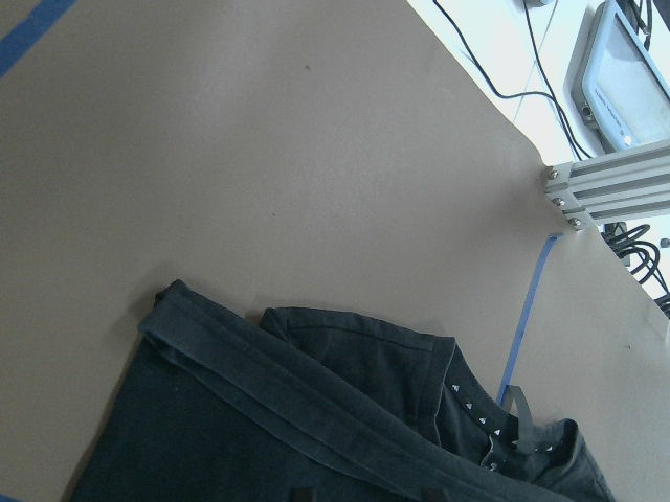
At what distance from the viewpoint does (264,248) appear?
0.288m

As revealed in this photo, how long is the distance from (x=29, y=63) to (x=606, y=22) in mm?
824

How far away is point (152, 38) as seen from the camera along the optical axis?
26.1 cm

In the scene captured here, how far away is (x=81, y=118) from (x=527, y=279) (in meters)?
0.368

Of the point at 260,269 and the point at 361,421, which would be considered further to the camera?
the point at 361,421

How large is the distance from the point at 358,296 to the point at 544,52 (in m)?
0.563

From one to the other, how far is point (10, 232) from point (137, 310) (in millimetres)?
65

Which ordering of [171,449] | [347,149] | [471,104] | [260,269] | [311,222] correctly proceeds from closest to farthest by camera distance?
1. [171,449]
2. [260,269]
3. [311,222]
4. [347,149]
5. [471,104]

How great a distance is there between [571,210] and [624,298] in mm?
154

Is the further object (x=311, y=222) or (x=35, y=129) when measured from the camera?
(x=311, y=222)

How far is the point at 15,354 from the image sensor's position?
0.694 ft

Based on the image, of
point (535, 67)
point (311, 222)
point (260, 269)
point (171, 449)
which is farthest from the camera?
point (535, 67)

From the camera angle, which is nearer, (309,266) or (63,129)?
(63,129)

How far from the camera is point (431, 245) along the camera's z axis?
0.370 meters

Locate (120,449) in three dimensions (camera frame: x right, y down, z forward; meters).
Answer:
(-0.102, 0.093, 0.231)

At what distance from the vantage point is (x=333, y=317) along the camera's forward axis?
306 mm

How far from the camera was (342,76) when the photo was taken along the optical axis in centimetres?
33.6

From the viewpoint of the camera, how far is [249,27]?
296 mm

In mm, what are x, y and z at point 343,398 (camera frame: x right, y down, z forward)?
(5, 90, 302)

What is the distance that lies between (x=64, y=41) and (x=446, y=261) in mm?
282

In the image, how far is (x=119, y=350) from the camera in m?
0.237

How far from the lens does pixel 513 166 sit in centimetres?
43.9

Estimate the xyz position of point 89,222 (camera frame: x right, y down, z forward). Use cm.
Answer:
(-11.8, -1.5, 23.4)
